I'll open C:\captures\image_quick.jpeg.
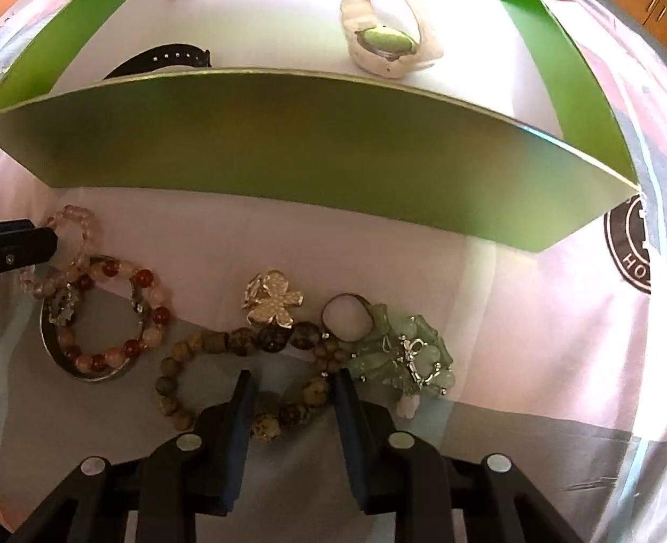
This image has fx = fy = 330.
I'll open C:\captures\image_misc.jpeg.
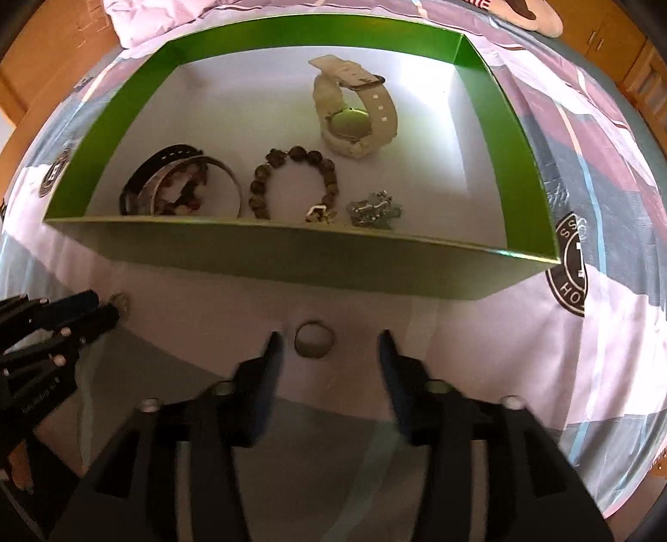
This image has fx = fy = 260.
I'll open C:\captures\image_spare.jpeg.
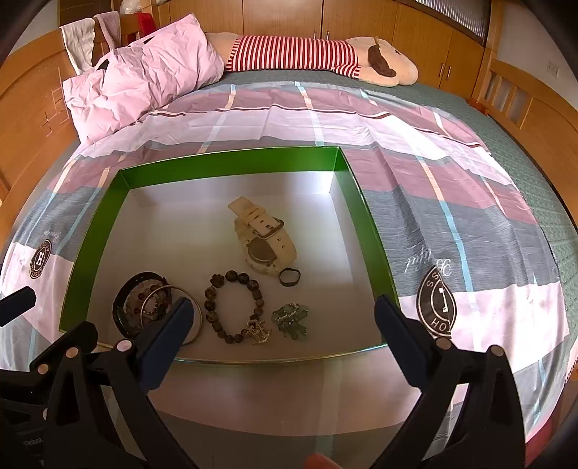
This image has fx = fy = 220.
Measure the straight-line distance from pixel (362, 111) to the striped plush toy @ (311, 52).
479 millimeters.
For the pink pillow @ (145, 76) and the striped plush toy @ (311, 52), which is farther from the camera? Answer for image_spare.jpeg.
The striped plush toy.
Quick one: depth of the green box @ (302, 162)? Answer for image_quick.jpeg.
108 millimeters.
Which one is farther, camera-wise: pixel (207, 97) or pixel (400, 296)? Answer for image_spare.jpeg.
Pixel (207, 97).
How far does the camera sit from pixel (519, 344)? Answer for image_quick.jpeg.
129 millimeters.
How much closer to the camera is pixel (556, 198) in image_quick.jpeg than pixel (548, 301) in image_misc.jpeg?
39 millimeters.
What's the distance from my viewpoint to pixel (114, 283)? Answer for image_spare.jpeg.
196 millimeters.
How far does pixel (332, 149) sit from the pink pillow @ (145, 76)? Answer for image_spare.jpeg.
583 millimeters.
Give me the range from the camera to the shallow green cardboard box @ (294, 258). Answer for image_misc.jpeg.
101 millimeters.
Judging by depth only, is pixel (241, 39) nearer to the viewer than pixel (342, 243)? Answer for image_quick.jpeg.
No.
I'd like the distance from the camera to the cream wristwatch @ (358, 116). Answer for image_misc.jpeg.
160 millimeters.
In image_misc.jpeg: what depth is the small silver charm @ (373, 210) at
138 millimeters.
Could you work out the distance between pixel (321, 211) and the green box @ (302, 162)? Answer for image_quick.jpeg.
33 millimeters.
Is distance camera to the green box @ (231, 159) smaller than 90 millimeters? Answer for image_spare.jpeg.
No.
